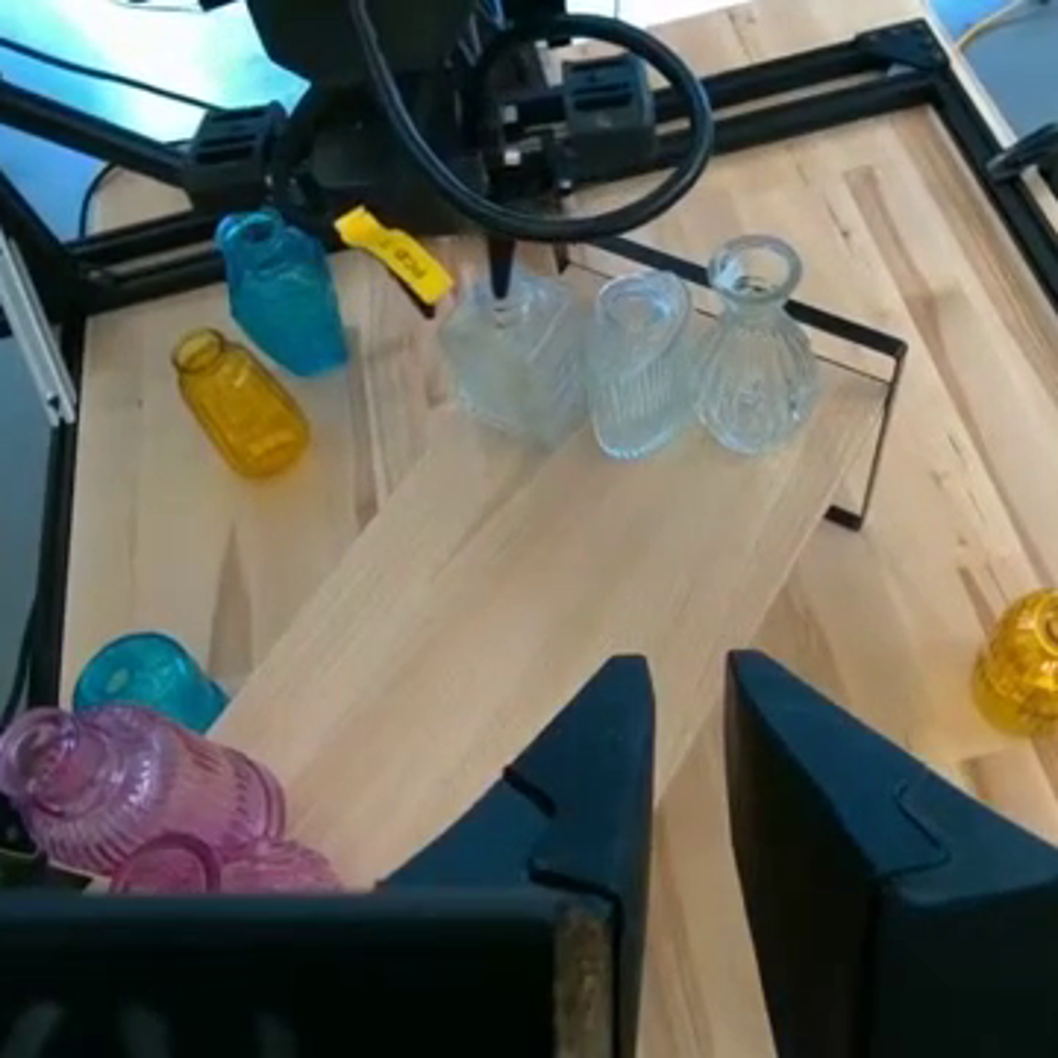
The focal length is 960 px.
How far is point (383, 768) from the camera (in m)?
0.425
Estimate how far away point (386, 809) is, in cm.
41.6
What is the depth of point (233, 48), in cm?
94.1
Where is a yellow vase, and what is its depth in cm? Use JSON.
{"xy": [1050, 659], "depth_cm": 46.8}
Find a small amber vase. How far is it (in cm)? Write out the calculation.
Location: (254, 421)
Edges: (188, 334), (287, 465)
Size in the image = √((287 - 188)² + (465 - 334)²) = 164 px
Actual size ≈ 11.3 cm
Distance from the camera = focal length × actual size / size in the image = 960 × 11.3 / 164 = 66.1 cm
